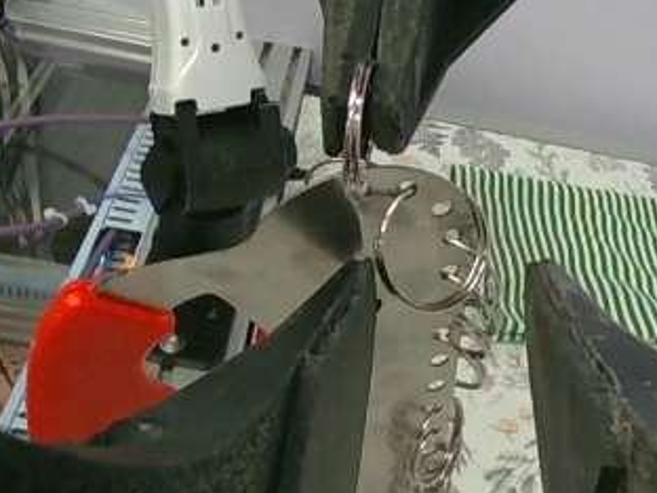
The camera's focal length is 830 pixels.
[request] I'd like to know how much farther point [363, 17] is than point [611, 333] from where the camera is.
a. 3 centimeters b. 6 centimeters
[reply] a
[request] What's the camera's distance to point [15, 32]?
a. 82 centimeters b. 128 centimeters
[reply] a
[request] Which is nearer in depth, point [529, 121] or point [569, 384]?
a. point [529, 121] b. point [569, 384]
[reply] b
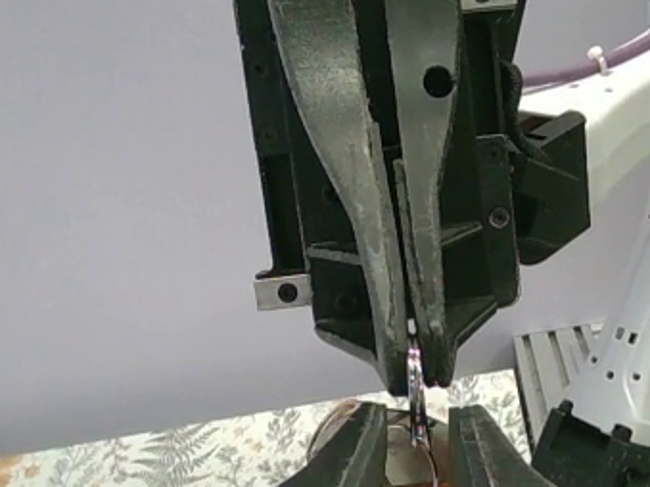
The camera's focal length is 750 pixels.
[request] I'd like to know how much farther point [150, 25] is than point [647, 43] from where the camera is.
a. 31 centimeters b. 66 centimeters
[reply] a
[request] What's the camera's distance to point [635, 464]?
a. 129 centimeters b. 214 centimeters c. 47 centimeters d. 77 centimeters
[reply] c
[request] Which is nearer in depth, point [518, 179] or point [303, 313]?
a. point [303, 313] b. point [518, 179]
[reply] b
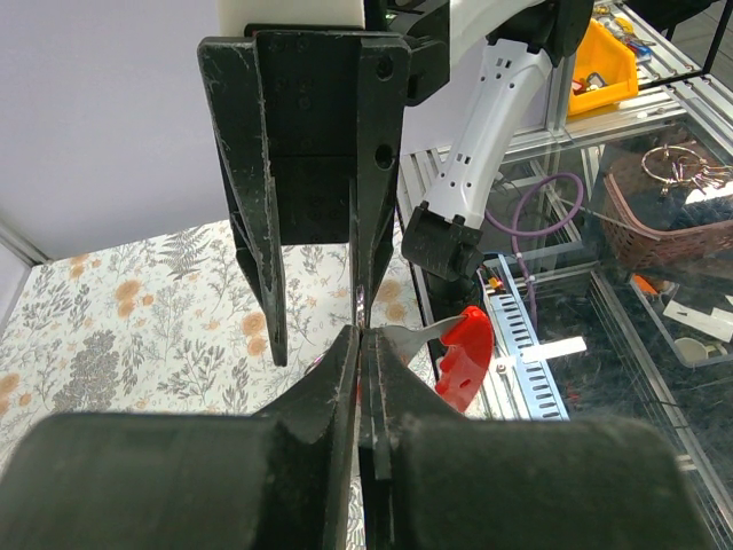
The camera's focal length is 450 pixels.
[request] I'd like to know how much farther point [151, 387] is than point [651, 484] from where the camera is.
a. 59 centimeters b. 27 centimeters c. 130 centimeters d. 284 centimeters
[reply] a
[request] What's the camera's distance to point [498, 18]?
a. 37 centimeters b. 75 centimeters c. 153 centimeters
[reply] a
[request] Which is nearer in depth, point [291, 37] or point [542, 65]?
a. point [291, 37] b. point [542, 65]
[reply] a
